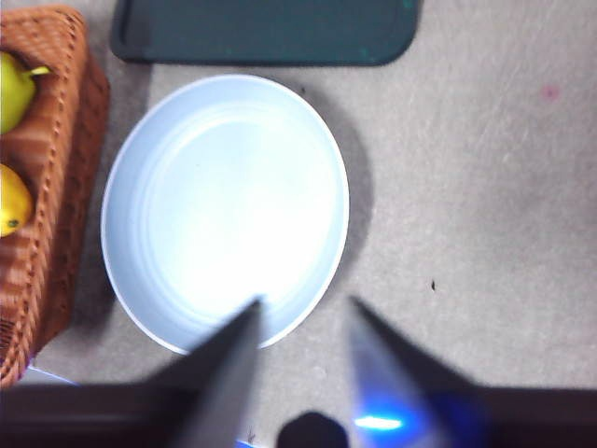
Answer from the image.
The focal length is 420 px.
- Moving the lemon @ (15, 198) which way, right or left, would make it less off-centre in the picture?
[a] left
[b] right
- [b] right
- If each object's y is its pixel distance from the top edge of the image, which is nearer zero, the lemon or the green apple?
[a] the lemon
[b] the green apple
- [b] the green apple
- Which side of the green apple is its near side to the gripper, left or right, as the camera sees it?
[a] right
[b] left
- [a] right
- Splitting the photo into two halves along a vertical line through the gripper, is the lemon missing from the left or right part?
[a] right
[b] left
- [a] right
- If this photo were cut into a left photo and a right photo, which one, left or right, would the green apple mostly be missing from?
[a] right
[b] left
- [a] right
